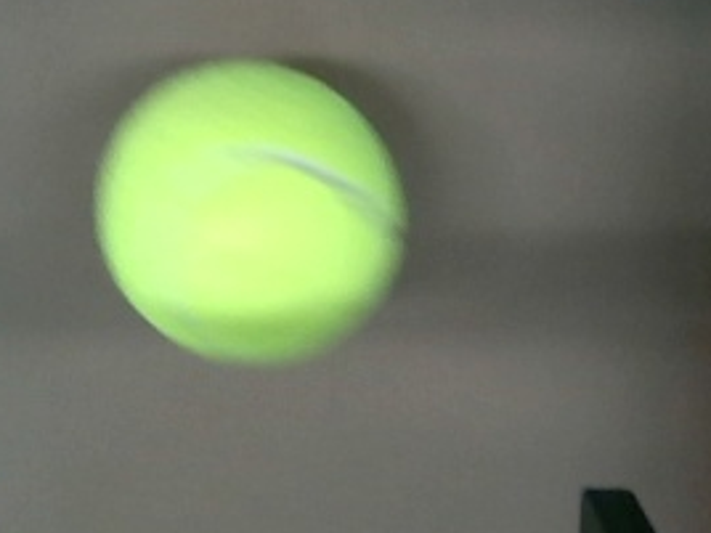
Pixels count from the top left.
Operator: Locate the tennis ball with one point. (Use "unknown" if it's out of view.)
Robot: (256, 208)
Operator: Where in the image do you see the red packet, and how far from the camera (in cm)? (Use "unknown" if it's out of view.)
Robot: unknown
